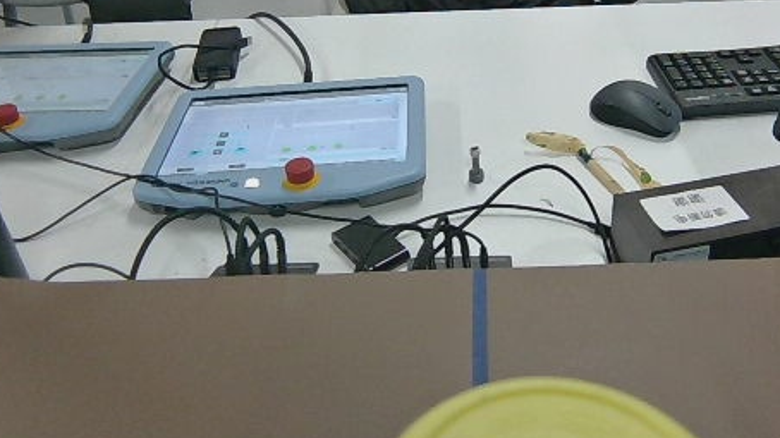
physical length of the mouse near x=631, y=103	10.0 cm
